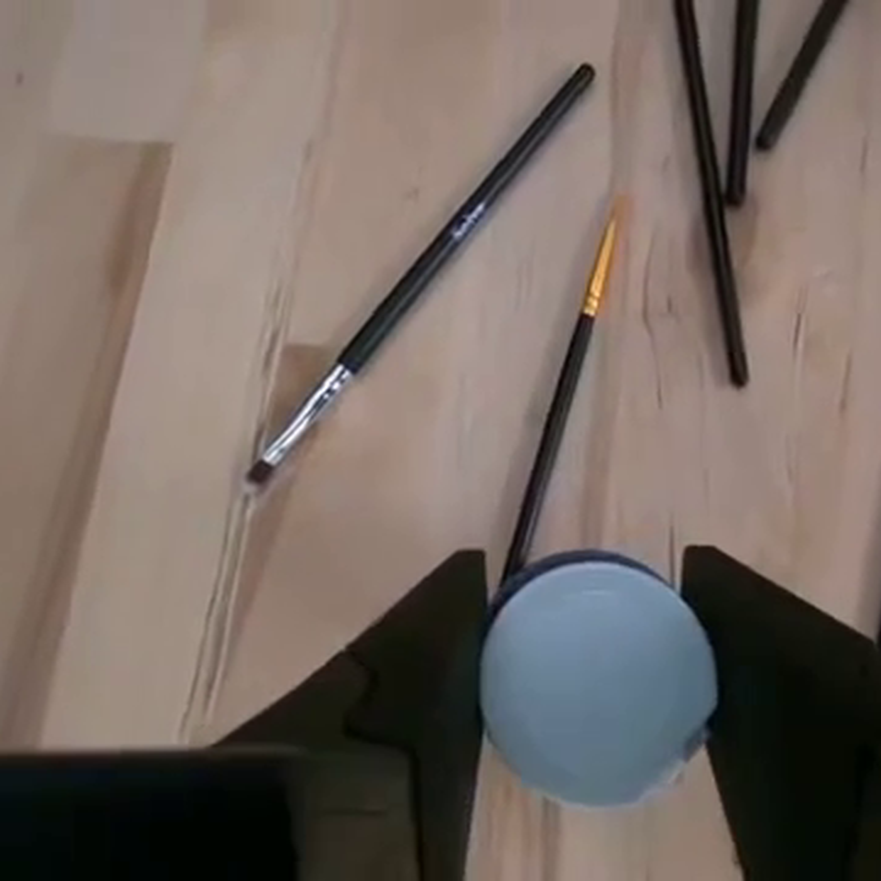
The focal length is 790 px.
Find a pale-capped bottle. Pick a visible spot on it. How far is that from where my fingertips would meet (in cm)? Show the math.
Where the fingertips would meet: at (593, 576), depth ≈ 10.9 cm
Pale-capped bottle: at (598, 674), depth ≈ 8.9 cm
Forward = object depth − fingertip depth = 8.9 − 10.9 = -2.0 cm
Right of the fingertips ≈ -0.1 cm
Down from the fingertips ≈ 0.8 cm
Straight-line distance = √(forward² + right² + down²) = √((-2.0)² + (-0.1)² + 0.8²) = 2.2 cm
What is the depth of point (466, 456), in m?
0.198
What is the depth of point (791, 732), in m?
0.069
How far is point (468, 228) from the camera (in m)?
0.207
